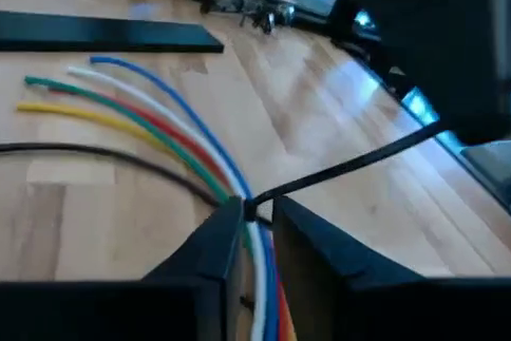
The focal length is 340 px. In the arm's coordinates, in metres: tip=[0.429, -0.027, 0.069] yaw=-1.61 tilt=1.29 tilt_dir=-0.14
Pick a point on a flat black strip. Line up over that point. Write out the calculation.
Flat black strip: at (50, 30)
Spot straight below the gripper: (204, 324)
Offset right in the image ≈ -0.155 m
Offset up in the image ≈ 0.218 m
Image right, in the arm's axes = (cos(yaw), sin(yaw)) = (cos(-1.61), sin(-1.61)) = (-0.039, -0.999)
Image up, in the arm's axes = (-sin(yaw), cos(yaw)) = (0.999, -0.039)
Move = offset right × image right + offset up × image up = -0.155 × (-0.039, -0.999) + 0.218 × (0.999, -0.039) = (0.224, 0.146) m
Goal = tip + move = (0.429, -0.027) + (0.224, 0.146) = (0.653, 0.119) m
Distance to move = √(0.224² + 0.146²) = 0.267 m
Lined up to begin with (within 0.02 m)? 0.267 ≥ 0.02, so no
